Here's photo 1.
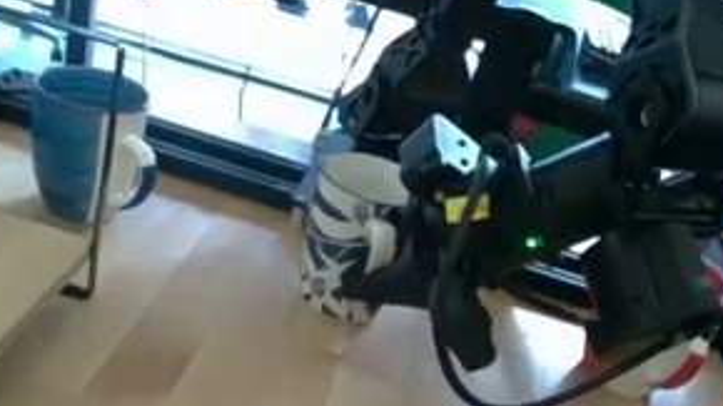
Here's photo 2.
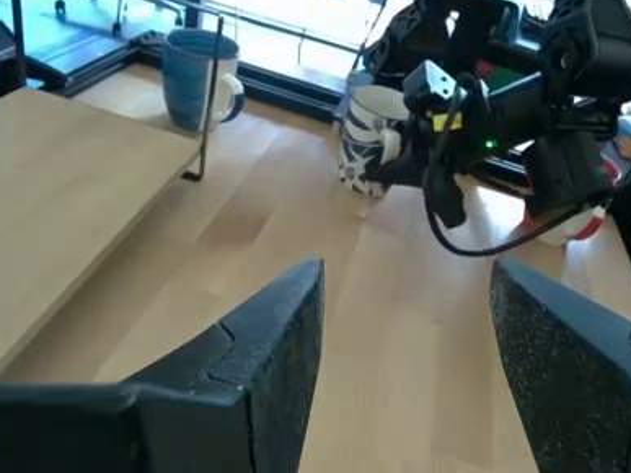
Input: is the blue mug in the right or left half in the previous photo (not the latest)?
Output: Left.
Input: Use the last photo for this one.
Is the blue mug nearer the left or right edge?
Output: Left.
